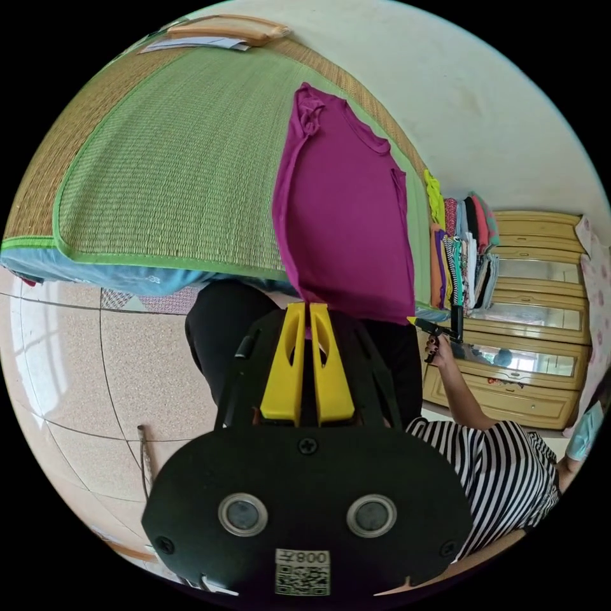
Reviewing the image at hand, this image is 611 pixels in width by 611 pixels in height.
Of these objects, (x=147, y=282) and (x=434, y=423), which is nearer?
(x=147, y=282)

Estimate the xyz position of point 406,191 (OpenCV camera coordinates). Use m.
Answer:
(0.480, -0.578, 0.680)

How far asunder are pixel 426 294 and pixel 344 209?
2.656 feet

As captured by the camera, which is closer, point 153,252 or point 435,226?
point 153,252

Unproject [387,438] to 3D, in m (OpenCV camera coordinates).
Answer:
(0.027, 0.043, 0.047)

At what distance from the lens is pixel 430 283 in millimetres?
983

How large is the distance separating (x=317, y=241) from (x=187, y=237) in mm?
264

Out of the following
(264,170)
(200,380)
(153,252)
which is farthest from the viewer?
(200,380)

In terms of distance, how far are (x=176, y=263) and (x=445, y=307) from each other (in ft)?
4.375

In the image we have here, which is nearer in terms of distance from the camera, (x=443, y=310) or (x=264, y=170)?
(x=264, y=170)

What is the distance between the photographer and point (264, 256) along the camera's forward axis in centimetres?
32.0

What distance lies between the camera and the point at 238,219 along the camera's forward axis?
282 mm

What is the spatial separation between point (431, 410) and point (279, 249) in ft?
8.077

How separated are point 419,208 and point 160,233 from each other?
1.211 metres

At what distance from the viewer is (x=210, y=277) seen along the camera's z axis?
0.984 feet

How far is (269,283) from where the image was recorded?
0.346m

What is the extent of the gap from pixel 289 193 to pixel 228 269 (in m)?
0.212

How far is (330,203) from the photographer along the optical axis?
0.406 metres

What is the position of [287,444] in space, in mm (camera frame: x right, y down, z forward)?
(-7, 42, 47)

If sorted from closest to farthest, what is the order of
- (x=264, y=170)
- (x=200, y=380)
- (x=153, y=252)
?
(x=153, y=252)
(x=264, y=170)
(x=200, y=380)

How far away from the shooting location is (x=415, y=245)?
793 millimetres

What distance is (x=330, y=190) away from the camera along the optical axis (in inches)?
15.90

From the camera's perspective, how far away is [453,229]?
121.6 centimetres
